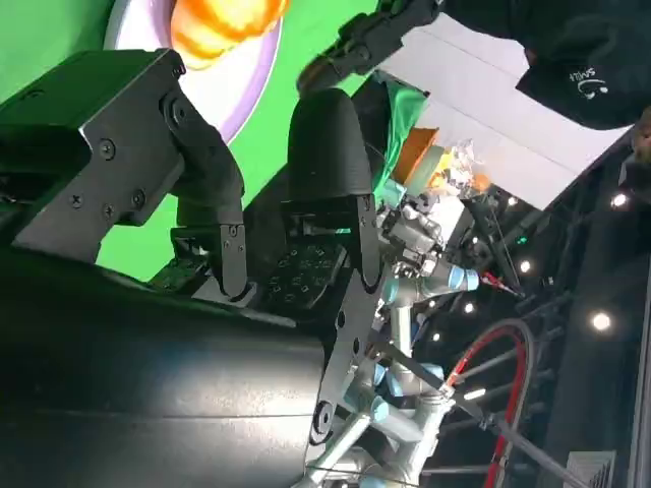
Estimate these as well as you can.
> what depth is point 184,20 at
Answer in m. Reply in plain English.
0.220 meters or so.
